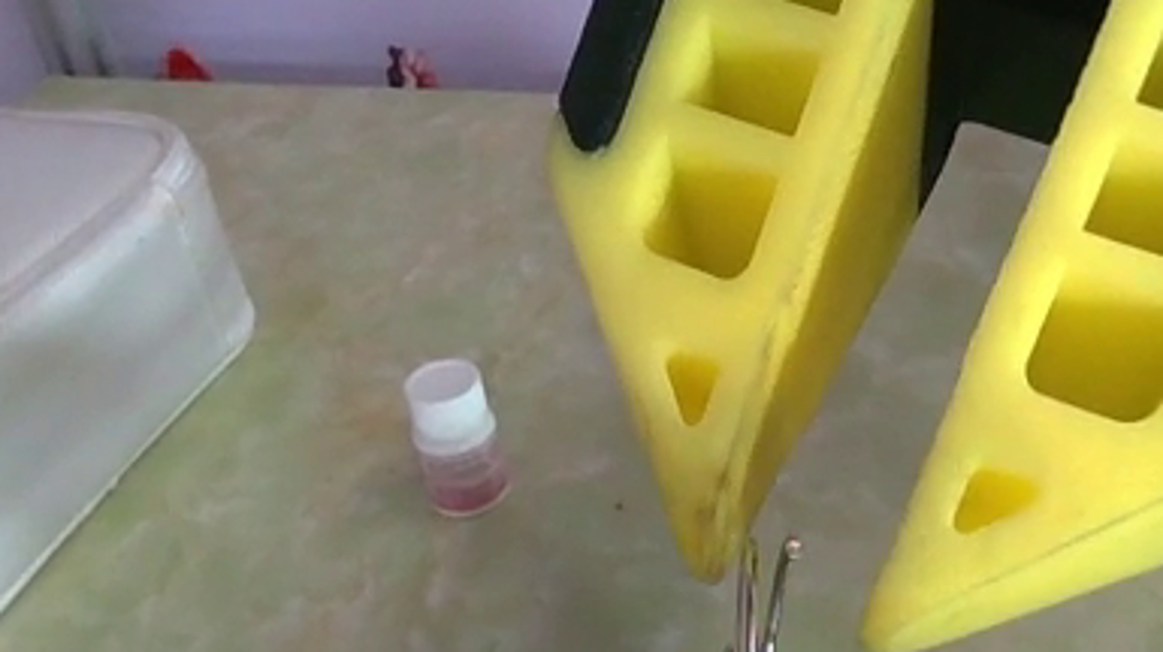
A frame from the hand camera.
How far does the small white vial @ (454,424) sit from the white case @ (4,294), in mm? From the white case @ (4,294) to the small white vial @ (454,424) it is 156 millimetres.
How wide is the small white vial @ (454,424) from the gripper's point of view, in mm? The breadth of the small white vial @ (454,424) is about 28 millimetres.
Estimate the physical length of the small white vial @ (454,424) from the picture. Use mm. The longest side of the small white vial @ (454,424) is approximately 55 millimetres.
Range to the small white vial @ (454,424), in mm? The small white vial @ (454,424) sits 396 millimetres from the camera.
